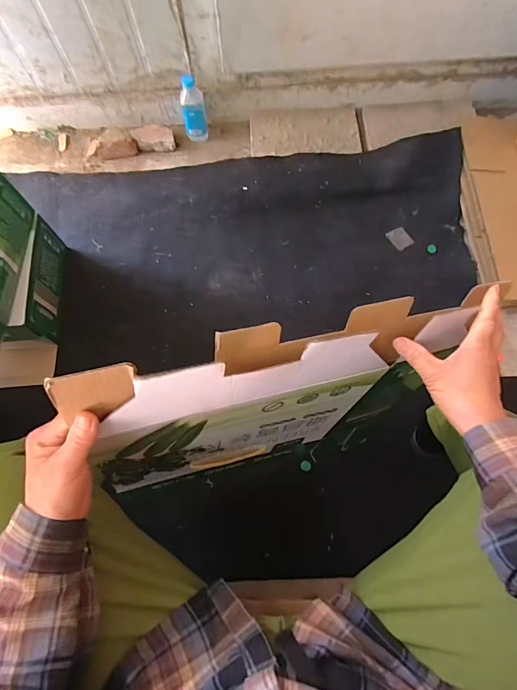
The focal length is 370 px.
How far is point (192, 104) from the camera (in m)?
0.986
